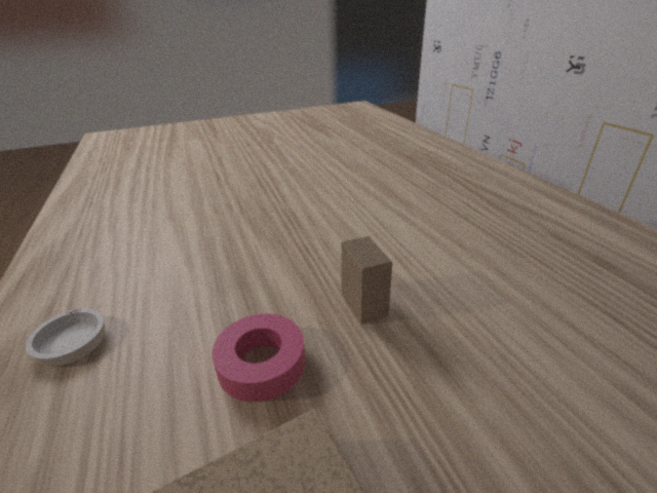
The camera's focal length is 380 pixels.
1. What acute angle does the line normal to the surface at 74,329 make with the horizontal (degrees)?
89
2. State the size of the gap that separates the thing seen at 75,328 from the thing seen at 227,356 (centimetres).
9.6
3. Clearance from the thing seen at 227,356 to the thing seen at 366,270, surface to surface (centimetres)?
5.0
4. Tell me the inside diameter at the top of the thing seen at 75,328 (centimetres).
4.3
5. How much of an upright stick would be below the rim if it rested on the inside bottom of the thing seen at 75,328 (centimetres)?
0.9
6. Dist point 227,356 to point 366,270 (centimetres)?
11.2
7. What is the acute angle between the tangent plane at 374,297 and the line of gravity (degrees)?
0
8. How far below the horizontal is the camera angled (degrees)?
33
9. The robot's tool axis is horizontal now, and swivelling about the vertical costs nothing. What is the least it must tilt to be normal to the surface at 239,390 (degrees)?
0
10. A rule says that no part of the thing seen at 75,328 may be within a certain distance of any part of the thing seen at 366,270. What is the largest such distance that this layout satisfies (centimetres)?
19.0
